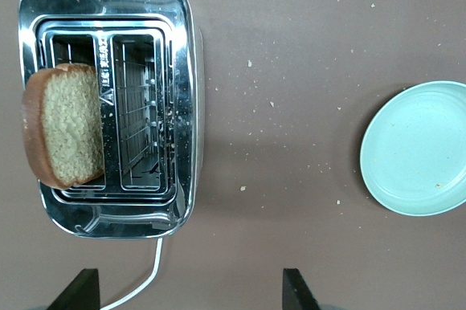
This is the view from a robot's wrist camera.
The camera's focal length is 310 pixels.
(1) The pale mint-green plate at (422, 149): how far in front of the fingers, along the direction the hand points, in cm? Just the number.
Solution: 30.1
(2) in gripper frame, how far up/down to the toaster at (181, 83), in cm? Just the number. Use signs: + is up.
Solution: 11.7
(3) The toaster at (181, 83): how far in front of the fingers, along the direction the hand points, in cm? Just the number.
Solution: 11.3
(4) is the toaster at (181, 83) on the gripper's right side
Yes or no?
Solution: no
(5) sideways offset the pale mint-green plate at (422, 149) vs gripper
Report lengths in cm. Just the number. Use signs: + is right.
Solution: 32.3
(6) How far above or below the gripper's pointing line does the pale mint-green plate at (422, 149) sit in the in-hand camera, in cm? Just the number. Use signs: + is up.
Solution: 4.8
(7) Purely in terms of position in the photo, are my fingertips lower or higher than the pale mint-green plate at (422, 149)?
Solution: lower
